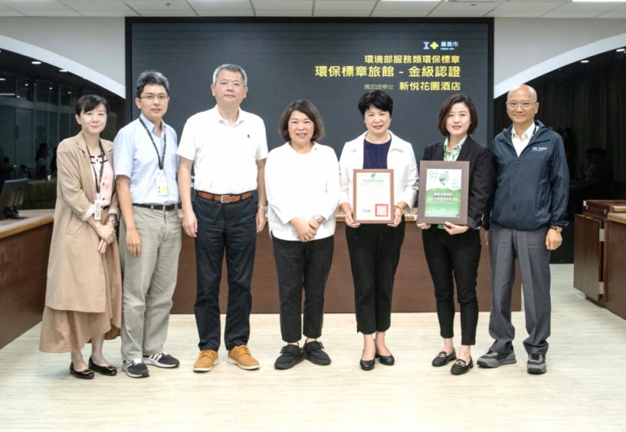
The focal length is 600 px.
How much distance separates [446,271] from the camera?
10.6 ft

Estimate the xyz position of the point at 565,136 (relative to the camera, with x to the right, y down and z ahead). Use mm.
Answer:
(2752, -860, 6477)

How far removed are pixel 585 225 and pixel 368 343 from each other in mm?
2717

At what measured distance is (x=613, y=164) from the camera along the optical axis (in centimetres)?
642

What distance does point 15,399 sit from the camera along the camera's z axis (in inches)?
115

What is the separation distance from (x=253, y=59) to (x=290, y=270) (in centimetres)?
308

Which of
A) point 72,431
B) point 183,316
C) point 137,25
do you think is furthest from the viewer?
point 137,25

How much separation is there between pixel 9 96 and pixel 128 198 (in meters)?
3.56

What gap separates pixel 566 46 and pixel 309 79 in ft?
8.77

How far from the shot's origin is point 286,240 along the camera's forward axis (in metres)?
3.24

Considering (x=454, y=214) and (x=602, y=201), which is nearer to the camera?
(x=454, y=214)

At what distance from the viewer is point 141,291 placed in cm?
318

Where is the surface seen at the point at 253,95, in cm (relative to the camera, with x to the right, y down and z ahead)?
(-57, -117, 574)

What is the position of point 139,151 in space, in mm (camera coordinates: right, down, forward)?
(-899, -334, 3092)

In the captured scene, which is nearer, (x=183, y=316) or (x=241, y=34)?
(x=183, y=316)

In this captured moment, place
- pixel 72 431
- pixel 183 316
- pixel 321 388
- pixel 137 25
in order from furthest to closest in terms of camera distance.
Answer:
pixel 137 25 → pixel 183 316 → pixel 321 388 → pixel 72 431

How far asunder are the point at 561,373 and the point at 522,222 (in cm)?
87

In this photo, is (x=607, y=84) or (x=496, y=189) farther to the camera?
(x=607, y=84)

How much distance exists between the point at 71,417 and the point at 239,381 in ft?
2.74

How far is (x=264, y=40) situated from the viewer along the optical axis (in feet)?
18.8

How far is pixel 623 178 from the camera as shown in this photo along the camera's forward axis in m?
6.41

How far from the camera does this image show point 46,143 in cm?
595

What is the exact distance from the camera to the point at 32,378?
10.5ft
